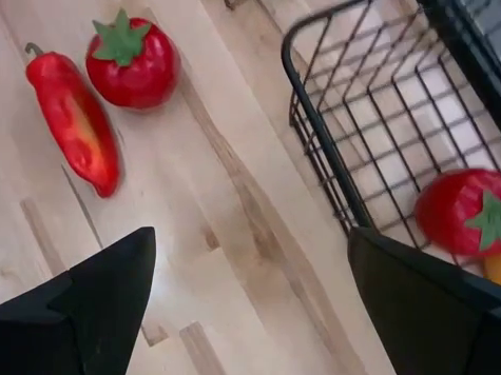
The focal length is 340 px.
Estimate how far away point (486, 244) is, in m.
0.234
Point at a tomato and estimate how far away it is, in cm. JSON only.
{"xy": [132, 59], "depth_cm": 23.8}
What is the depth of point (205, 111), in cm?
30.0
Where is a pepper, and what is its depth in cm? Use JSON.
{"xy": [76, 119], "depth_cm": 26.2}
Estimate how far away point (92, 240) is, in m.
0.281
